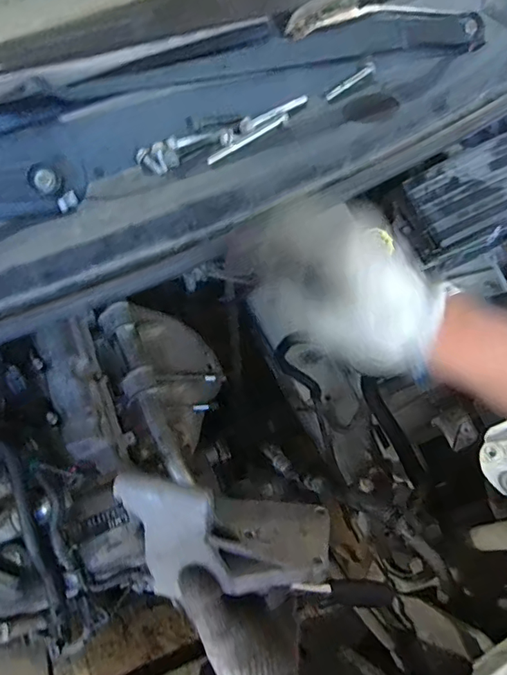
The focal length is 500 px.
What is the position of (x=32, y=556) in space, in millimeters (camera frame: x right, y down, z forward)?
(-215, 213, 488)

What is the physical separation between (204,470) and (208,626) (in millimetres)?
401

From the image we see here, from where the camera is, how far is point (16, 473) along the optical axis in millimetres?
506

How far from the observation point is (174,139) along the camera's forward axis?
45.0cm

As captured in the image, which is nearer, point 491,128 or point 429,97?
point 429,97

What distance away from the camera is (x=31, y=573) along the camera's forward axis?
0.488m

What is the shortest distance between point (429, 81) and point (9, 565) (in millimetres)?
623

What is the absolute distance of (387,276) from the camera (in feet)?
1.051

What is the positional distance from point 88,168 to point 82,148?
0.017 metres

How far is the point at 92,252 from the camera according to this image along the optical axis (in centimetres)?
41.5

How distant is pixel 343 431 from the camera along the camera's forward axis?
89.8 cm

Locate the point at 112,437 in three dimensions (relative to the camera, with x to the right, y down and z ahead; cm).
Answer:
(-17.2, 12.3, 61.4)

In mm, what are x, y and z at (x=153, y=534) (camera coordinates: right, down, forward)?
(-72, 142, 361)

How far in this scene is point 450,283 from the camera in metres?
0.656

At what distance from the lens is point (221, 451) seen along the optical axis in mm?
799

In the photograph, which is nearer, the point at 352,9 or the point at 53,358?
the point at 352,9

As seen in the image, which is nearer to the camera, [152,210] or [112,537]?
[152,210]

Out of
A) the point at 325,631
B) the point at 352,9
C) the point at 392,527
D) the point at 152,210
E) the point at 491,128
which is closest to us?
the point at 152,210

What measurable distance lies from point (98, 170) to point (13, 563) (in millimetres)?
382

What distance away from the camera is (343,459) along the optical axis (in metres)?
0.896

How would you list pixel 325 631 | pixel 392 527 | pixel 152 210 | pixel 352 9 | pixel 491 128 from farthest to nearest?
pixel 325 631 > pixel 491 128 > pixel 392 527 > pixel 352 9 > pixel 152 210

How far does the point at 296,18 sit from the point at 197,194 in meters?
0.203

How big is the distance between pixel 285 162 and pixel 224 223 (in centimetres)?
7.9
